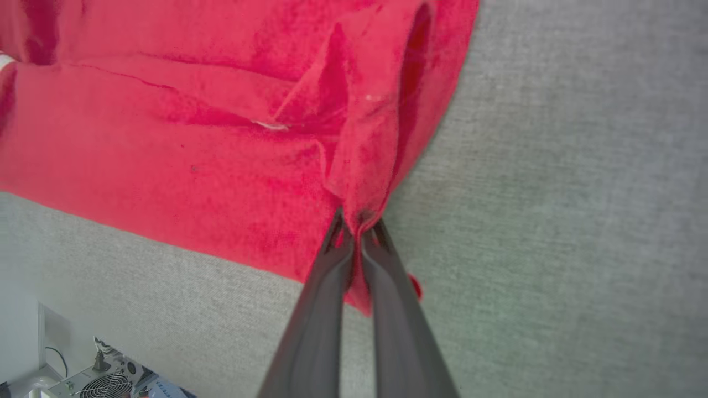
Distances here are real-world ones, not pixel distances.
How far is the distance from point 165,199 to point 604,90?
188mm

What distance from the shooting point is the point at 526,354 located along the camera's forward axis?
97mm

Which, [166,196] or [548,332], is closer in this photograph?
[548,332]

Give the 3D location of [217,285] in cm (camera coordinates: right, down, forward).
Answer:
(-6.9, 4.7, 13.7)

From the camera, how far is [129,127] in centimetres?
13.7

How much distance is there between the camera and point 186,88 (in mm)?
122

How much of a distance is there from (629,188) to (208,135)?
0.531ft

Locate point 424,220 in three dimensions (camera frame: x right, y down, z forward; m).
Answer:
(0.027, 0.010, 0.102)

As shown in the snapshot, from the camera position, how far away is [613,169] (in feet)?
0.276

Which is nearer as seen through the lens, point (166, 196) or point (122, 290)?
point (166, 196)

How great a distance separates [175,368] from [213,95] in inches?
6.62

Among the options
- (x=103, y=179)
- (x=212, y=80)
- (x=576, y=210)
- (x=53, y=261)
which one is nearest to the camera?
(x=576, y=210)

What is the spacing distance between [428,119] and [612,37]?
62 millimetres

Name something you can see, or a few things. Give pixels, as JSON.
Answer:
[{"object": "thin cable", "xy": [66, 366]}]

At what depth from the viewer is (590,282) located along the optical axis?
0.089 metres

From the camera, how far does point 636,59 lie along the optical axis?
0.261 ft

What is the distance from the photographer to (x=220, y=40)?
0.119 metres

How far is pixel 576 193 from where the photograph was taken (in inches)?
3.44
